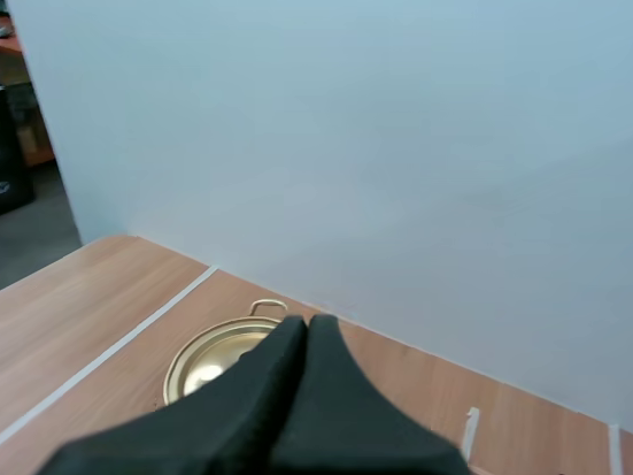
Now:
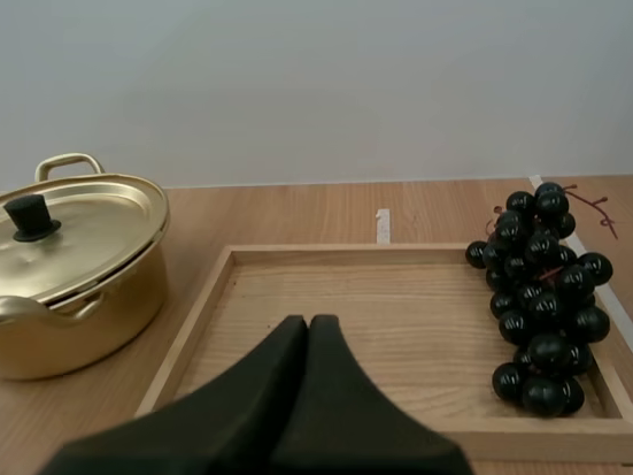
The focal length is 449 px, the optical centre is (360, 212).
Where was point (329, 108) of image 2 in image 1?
[460, 313]
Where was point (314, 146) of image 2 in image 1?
[439, 330]
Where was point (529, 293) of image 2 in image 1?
out of view
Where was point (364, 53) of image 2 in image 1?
[501, 292]
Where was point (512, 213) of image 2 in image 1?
out of view
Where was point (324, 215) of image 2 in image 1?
[428, 394]
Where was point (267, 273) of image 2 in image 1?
hidden
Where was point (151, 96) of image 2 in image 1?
[334, 254]
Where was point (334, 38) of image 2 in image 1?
[482, 275]
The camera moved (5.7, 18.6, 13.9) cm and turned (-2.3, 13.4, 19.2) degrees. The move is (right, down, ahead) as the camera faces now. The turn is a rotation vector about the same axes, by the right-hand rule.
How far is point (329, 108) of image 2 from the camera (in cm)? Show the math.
In image 1: (460, 313)
Lens distortion: small
Without the rotation = (460, 313) rotated by (2.3, -13.4, -19.2) degrees = (378, 272)
Shift in y = 272 − 108 = 164 px
Pixels from centre = 272 − 212 = 60 px
Depth = (focal length × move down − pixels from centre × move ahead) ÷ shift = (449 × 18.6 − 60 × 13.9) ÷ 164 = (8351.4 − 834) ÷ 164 = 7517.4 ÷ 164 = 45.8 cm
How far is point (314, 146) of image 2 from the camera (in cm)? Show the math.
In image 1: (439, 330)
Lens distortion: small
Without the rotation = (439, 330) rotated by (2.3, -13.4, -19.2) degrees = (365, 295)
Shift in y = 295 − 146 = 149 px
Pixels from centre = 295 − 212 = 83 px
Depth = (focal length × move down − pixels from centre × move ahead) ÷ shift = (449 × 18.6 − 83 × 13.9) ÷ 149 = (8351.4 − 1153.7) ÷ 149 = 7197.7 ÷ 149 = 48.3 cm
